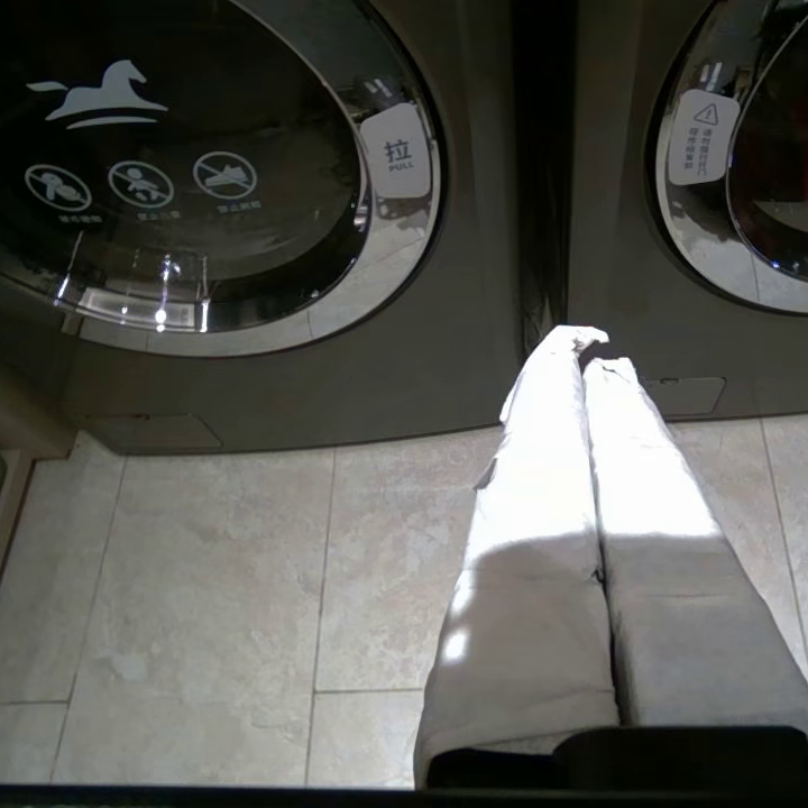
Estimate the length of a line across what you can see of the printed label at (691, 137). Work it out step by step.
True span ≈ 5.6 cm
Endpoints: (669, 133), (729, 146)
Span in pixels = √((729 - 669)² + (146 - 133)²) = 61 px
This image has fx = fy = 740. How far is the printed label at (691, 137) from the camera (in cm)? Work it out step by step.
Distance from the camera = focal length × true span / span in pixels = 740 × 5.6 / 61 = 67.9 cm
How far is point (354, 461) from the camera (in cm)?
117.5
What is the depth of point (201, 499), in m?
1.153
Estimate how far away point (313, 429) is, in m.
1.116
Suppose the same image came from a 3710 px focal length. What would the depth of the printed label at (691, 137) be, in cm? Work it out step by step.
Distance from the camera = focal length × true span / span in pixels = 3710 × 5.6 / 61 = 340.6 cm
